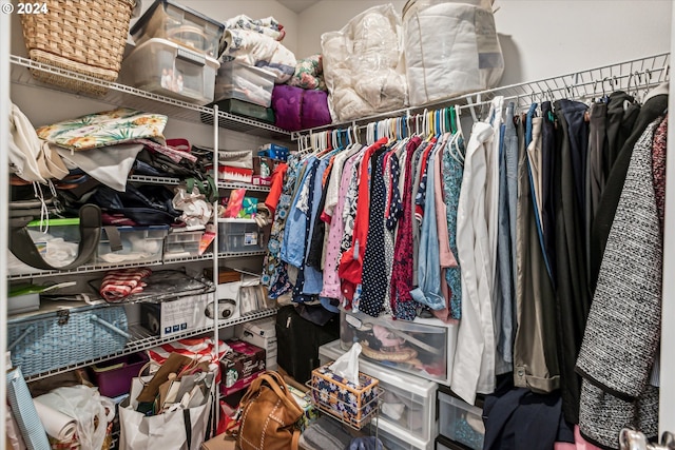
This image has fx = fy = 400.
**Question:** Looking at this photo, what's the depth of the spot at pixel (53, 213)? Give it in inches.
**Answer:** 51

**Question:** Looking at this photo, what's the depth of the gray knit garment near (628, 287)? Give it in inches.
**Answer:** 36

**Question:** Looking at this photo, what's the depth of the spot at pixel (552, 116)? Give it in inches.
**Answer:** 51

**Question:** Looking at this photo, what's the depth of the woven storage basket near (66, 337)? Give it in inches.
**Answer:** 52

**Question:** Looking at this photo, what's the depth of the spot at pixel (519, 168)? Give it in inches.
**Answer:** 51

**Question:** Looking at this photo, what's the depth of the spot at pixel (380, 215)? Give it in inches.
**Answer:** 59

